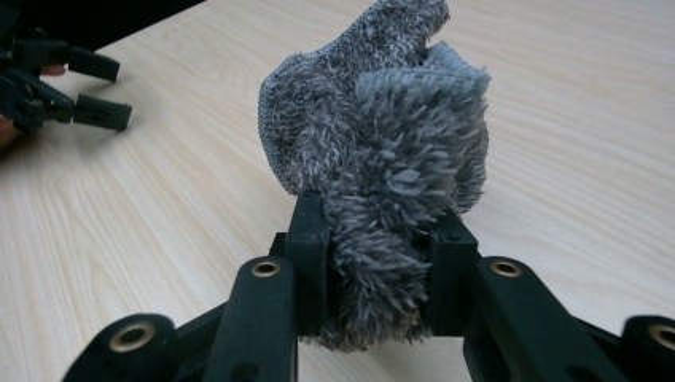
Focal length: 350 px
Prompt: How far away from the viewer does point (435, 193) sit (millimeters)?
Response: 83 millimeters.

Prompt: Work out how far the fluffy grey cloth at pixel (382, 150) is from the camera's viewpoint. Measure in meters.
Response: 0.087 meters.

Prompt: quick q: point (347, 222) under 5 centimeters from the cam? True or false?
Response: False.

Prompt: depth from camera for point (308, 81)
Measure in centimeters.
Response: 11.7 centimeters.

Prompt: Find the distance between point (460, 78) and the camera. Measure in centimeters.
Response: 8.2 centimeters.

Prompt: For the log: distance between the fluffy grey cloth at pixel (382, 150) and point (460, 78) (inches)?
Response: 1.0 inches.

